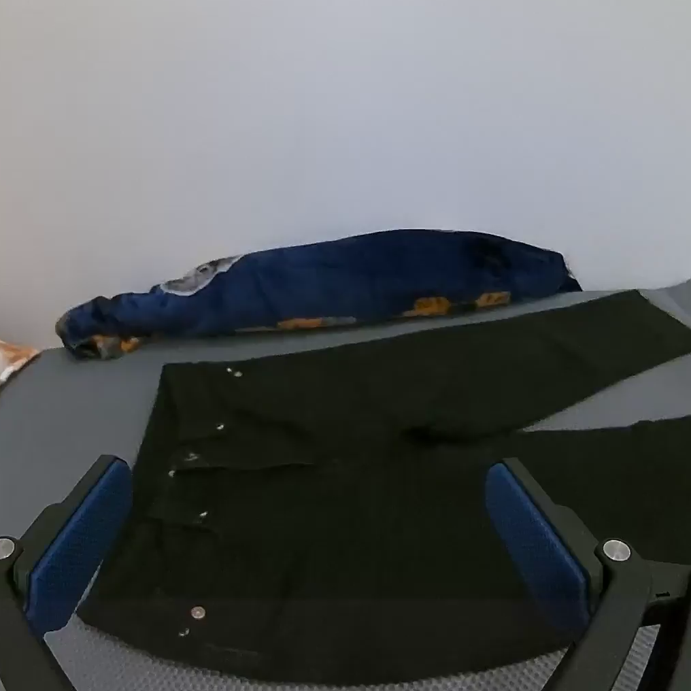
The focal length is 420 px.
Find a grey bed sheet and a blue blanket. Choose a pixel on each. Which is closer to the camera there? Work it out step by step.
Grey bed sheet: pixel (61, 414), depth ≈ 49.1 cm
Blue blanket: pixel (409, 273), depth ≈ 57.0 cm
Comparison: 49.1 < 57.0
Closer: grey bed sheet
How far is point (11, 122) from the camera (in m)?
0.554
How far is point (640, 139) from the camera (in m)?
0.516
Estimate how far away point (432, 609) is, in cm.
22.3
